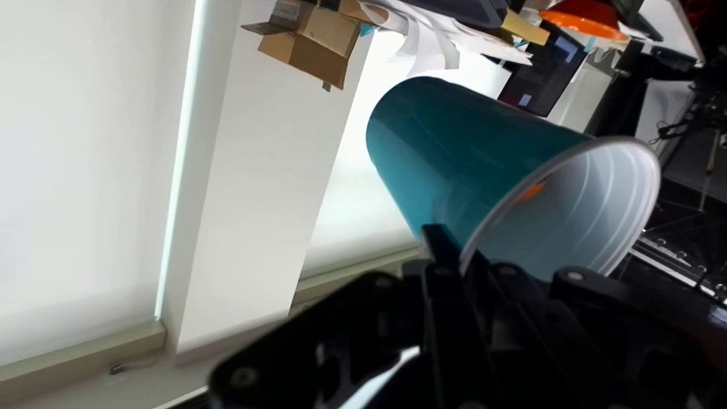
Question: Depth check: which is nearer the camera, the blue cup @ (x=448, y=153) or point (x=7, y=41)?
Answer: blue cup @ (x=448, y=153)

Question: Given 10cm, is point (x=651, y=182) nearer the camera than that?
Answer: no

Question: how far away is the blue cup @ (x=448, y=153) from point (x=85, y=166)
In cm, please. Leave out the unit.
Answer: 148

